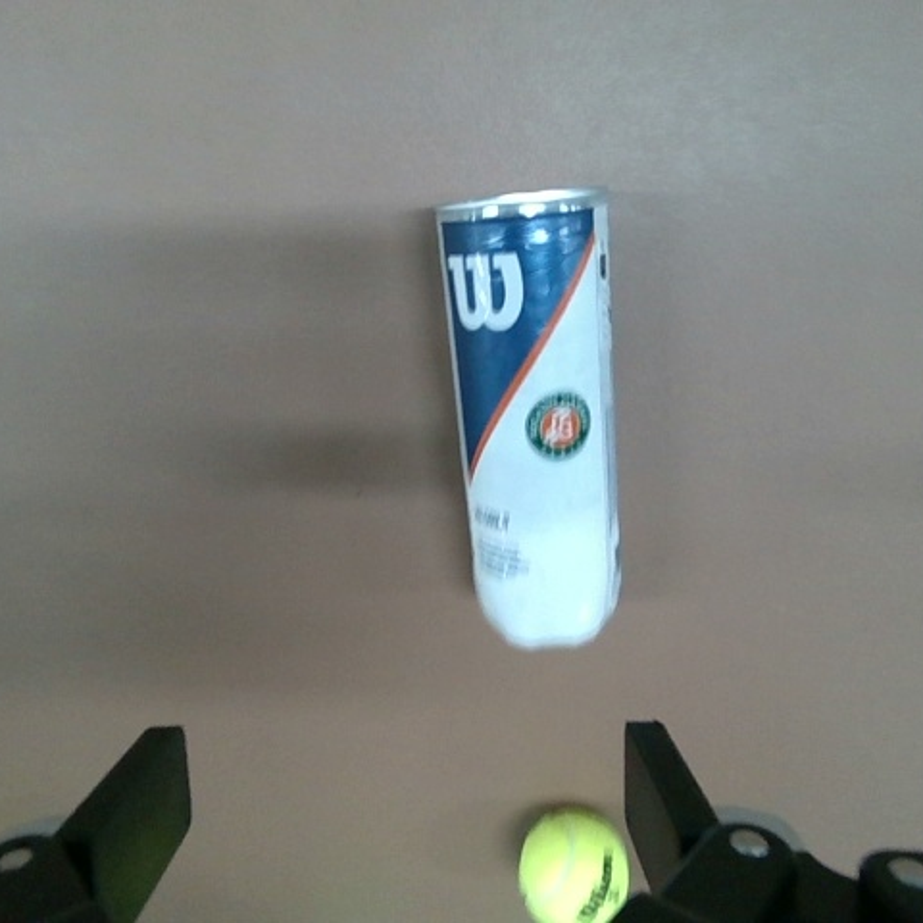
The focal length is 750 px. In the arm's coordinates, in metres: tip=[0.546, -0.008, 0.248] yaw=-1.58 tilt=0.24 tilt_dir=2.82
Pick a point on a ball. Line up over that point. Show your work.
Ball: at (573, 856)
Spot straight below the gripper: (465, 424)
Error right in the image: about 0.065 m
Error up in the image: about -0.262 m
Image right, in the arm's axes = (cos(yaw), sin(yaw)) = (cos(-1.58), sin(-1.58)) = (-0.009, -1.000)
Image up, in the arm's axes = (-sin(yaw), cos(yaw)) = (1.000, -0.009)
Move = error right * image right + error up * image up = 0.065 * (-0.009, -1.000) + (-0.262) * (1.000, -0.009) = (-0.263, -0.063) m
New position = tip + move = (0.546, -0.008) + (-0.263, -0.063) = (0.283, -0.071) m
Distance to move = sqrt((-0.263)^2 + (-0.063)^2) = 0.270 m
Lined up already (within 0.02 m)? 0.270 >= 0.02, so no
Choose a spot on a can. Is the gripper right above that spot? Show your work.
Can: at (522, 254)
Spot straight below the gripper: (465, 424)
Error right in the image: about 0.026 m
Error up in the image: about 0.090 m
Image right, in the arm's axes = (cos(yaw), sin(yaw)) = (cos(-1.58), sin(-1.58)) = (-0.009, -1.000)
Image up, in the arm's axes = (-sin(yaw), cos(yaw)) = (1.000, -0.009)
Move = error right * image right + error up * image up = 0.026 * (-0.009, -1.000) + 0.090 * (1.000, -0.009) = (0.090, -0.027) m
New position = tip + move = (0.546, -0.008) + (0.090, -0.027) = (0.636, -0.035) m
Distance to move = sqrt(0.090^2 + (-0.027)^2) = 0.094 m
Lined up (within 0.02 m)? 0.094 >= 0.02, so no
